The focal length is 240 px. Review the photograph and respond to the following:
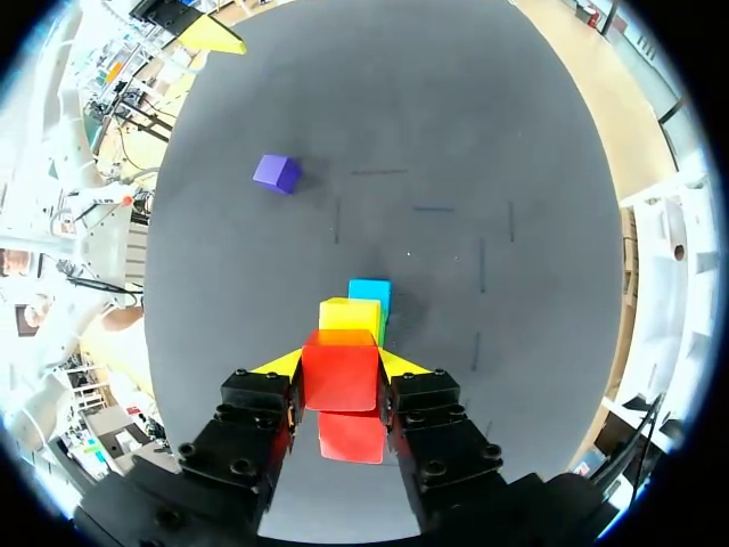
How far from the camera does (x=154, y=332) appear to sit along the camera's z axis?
0.923 feet

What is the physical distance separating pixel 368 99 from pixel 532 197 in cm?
20.0

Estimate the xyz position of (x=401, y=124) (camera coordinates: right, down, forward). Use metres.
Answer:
(0.053, -0.142, 0.210)

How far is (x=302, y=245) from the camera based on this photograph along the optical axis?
8.88 inches

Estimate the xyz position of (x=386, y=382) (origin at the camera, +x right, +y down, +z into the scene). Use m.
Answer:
(0.014, 0.042, 0.079)

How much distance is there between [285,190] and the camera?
22.1cm

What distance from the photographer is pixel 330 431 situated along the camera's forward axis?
0.298 feet

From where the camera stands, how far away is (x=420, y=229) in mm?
202

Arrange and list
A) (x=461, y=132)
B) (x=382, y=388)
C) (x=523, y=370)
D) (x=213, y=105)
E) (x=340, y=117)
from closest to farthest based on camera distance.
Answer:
(x=382, y=388)
(x=523, y=370)
(x=461, y=132)
(x=340, y=117)
(x=213, y=105)

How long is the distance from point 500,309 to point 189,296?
348mm

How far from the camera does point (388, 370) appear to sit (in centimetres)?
8.2

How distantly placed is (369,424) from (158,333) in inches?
14.25

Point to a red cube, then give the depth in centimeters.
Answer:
(340, 383), 8.8 centimeters

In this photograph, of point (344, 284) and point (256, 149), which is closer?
point (344, 284)

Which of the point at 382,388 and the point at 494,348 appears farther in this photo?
the point at 494,348

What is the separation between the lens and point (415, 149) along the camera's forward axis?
20.6 centimetres

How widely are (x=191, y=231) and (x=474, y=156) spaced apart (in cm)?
33.8

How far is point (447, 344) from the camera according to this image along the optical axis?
7.51 inches
